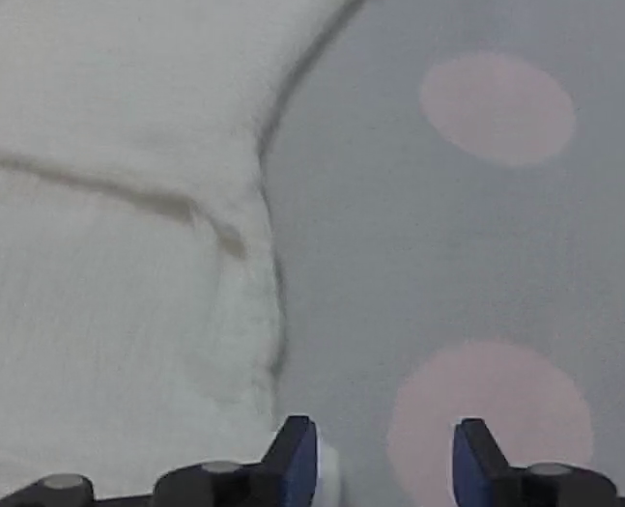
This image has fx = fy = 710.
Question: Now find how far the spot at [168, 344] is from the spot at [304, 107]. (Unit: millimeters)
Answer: ~121 mm.

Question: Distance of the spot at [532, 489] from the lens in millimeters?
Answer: ~93 mm.

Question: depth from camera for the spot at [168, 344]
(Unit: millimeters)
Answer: ~241 mm.

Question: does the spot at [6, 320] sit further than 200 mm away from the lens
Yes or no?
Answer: Yes.

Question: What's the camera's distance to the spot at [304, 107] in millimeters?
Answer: ~304 mm.

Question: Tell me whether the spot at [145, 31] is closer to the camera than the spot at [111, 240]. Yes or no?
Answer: No.

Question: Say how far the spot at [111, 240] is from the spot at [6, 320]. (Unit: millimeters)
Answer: ~49 mm.

